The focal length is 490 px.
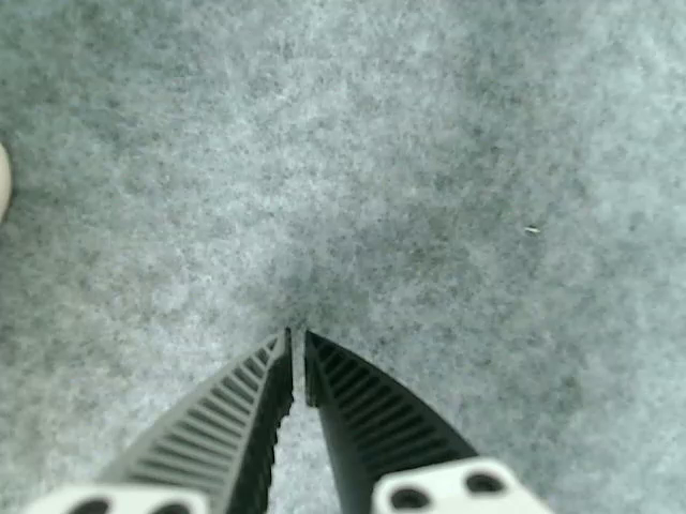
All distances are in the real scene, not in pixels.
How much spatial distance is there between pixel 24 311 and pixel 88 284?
0.86 inches

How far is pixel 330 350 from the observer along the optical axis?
115 mm

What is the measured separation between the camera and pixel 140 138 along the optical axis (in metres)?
0.146

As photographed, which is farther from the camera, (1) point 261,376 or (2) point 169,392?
(2) point 169,392

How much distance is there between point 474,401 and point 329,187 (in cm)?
8.9

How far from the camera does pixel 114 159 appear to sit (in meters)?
0.147

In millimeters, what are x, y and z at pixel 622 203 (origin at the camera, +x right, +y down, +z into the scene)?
(96, -16, 162)

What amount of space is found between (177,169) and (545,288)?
0.125 metres

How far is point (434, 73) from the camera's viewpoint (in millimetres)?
150

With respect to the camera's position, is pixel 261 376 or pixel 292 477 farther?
pixel 292 477

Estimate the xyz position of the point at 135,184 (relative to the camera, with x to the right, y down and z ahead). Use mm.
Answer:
(-59, -20, 149)

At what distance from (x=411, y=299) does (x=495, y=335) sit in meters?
0.032

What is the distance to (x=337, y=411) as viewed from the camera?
0.095m

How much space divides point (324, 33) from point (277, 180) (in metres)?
0.045

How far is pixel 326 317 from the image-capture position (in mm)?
161

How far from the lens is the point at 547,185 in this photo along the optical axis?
0.522ft

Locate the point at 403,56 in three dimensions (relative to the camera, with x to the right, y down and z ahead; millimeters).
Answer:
(22, -59, 148)

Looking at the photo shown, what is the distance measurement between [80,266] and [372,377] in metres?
0.102

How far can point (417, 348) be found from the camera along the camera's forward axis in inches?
6.50

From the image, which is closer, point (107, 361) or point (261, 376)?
point (261, 376)

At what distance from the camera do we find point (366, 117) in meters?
0.151
